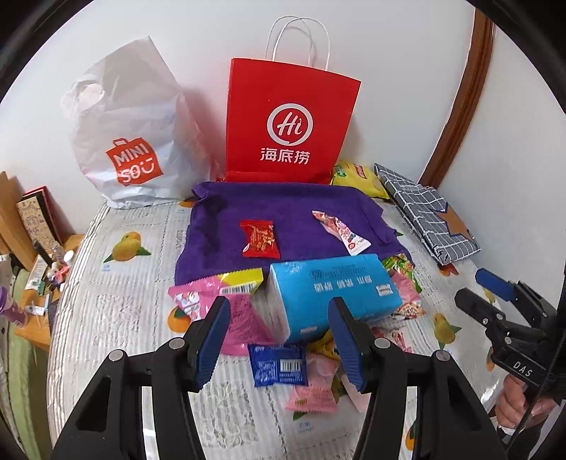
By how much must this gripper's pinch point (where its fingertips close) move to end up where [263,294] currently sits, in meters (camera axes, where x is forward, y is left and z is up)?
(0.151, 0.020, -0.028)

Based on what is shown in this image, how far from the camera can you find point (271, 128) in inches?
13.78

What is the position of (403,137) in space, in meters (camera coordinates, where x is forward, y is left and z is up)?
(0.518, -0.373, 0.328)

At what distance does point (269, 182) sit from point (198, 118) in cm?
21.4

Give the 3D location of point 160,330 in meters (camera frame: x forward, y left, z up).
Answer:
(0.221, 0.144, -0.102)

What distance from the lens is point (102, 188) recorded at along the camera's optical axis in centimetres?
29.6

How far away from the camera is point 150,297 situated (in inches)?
9.73

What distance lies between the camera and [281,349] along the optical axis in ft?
0.696

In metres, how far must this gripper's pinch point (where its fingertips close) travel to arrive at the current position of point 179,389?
0.085

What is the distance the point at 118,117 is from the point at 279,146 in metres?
0.289

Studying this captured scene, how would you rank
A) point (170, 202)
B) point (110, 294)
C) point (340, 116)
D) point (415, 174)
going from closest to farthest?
1. point (110, 294)
2. point (340, 116)
3. point (170, 202)
4. point (415, 174)

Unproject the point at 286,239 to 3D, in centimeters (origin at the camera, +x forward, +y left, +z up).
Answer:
(35.7, -1.1, 1.1)

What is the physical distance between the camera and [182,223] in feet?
1.139

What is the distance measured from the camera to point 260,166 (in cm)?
40.5

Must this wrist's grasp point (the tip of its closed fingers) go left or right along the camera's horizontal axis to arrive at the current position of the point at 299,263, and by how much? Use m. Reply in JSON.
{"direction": "right", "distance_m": 0.023}

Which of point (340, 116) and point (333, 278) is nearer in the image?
point (333, 278)

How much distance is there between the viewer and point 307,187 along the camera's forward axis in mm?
434

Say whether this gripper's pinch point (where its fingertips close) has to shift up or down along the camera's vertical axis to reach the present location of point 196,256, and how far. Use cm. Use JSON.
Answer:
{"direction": "up", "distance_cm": 2.2}

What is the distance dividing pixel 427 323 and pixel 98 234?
0.594 metres

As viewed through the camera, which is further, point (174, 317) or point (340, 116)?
point (340, 116)

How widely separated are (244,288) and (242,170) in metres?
0.273

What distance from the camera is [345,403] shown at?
18.7 cm

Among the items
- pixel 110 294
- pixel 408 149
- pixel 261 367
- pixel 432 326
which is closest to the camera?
pixel 261 367

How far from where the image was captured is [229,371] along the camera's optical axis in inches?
8.09

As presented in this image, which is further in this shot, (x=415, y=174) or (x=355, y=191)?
(x=415, y=174)

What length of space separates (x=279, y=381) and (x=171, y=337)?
135mm
